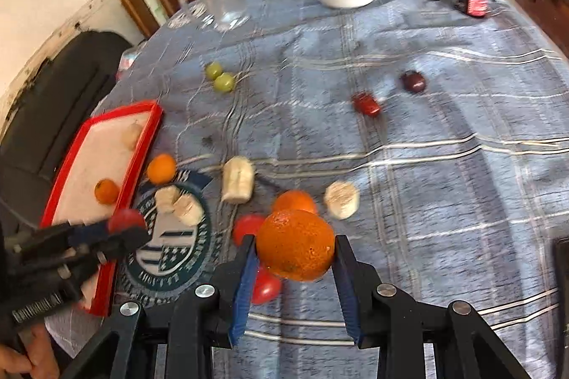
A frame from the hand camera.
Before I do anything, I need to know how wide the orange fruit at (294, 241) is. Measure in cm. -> 3.3 cm
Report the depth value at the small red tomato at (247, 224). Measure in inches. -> 7.9 in
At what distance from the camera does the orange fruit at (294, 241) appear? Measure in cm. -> 10.1 cm
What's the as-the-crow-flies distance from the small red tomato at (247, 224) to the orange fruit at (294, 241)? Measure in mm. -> 105 mm
